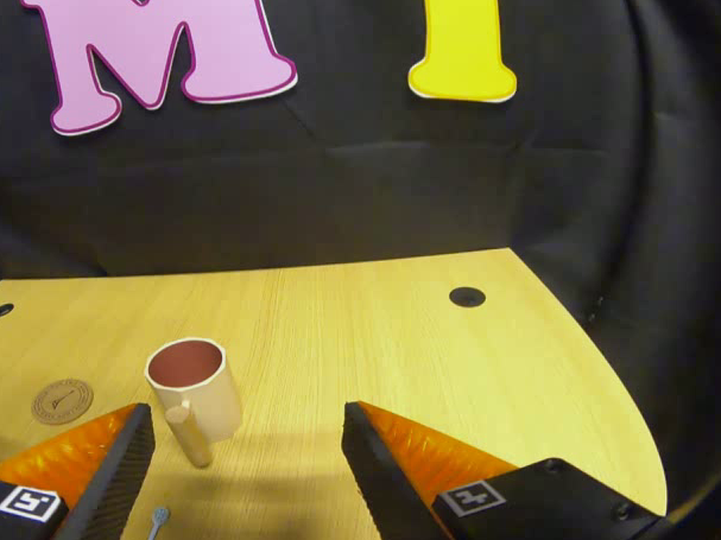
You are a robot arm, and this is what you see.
The estimated depth of the spot at pixel (241, 507) from the camera is 255 millimetres.
In this image, the depth of the spot at pixel (487, 166) is roughly 571 millimetres.
Between the spot at pixel (169, 507) and the spot at pixel (518, 298), the one more in the foreground is the spot at pixel (169, 507).
The spot at pixel (169, 507) and the spot at pixel (518, 298) sit about 503 millimetres from each other.
The z-distance from the camera to the spot at pixel (480, 316) is 491 millimetres.
Measured from the camera, the spot at pixel (391, 176) is 560 millimetres away.
